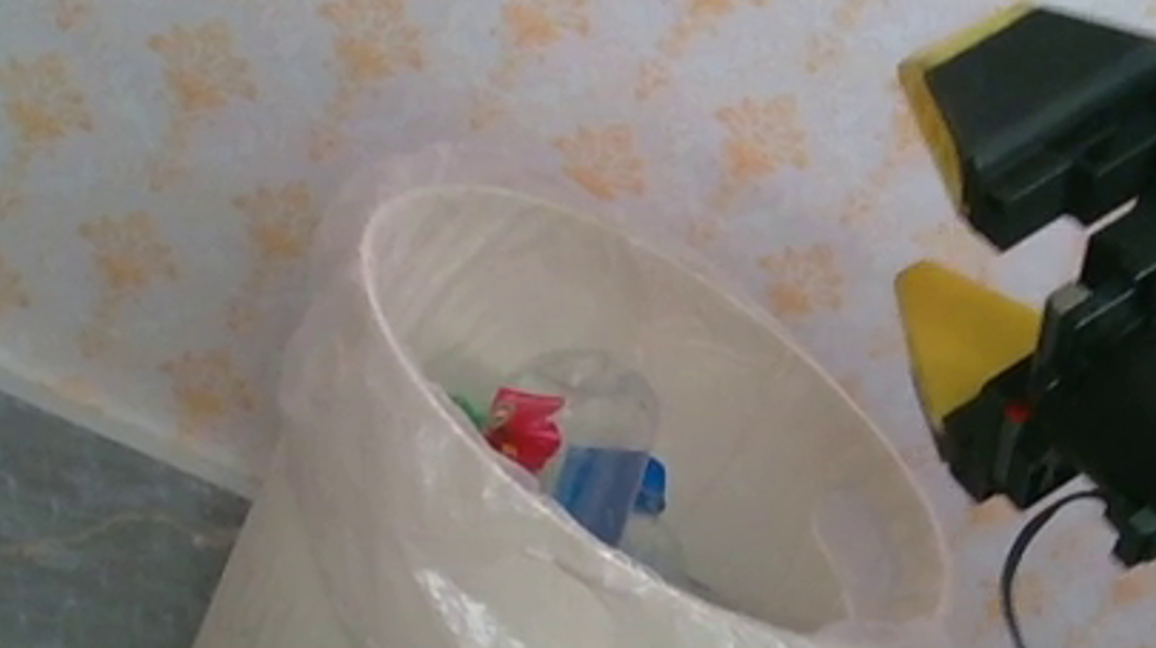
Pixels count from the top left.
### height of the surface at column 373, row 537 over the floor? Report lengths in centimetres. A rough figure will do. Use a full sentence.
Measured up from the floor, the surface at column 373, row 537 is at 25 centimetres.

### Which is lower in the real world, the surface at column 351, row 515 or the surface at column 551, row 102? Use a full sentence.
Of the surface at column 351, row 515 and the surface at column 551, row 102, the surface at column 351, row 515 is lower.

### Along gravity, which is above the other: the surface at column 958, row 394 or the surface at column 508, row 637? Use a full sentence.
The one that's higher is the surface at column 958, row 394.

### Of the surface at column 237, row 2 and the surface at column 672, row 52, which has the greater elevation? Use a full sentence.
Of the surface at column 237, row 2 and the surface at column 672, row 52, the surface at column 672, row 52 is higher.

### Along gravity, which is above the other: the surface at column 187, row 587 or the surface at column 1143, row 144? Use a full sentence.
The one that's higher is the surface at column 1143, row 144.

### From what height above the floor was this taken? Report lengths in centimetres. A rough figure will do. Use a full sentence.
The camera is 46 centimetres above the floor.

